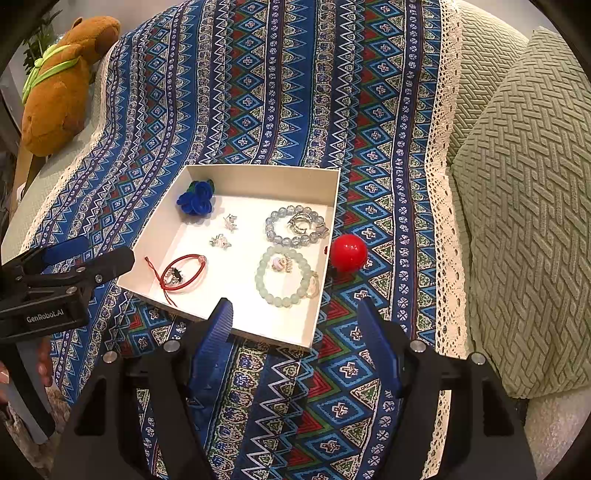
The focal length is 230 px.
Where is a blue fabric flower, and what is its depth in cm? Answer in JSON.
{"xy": [196, 199], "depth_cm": 25.3}
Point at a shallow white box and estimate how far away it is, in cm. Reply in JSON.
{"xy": [259, 177], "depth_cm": 25.5}
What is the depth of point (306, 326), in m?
0.20
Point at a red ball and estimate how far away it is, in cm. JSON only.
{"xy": [349, 253], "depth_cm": 18.4}
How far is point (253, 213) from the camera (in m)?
0.27
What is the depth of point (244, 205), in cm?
27.8
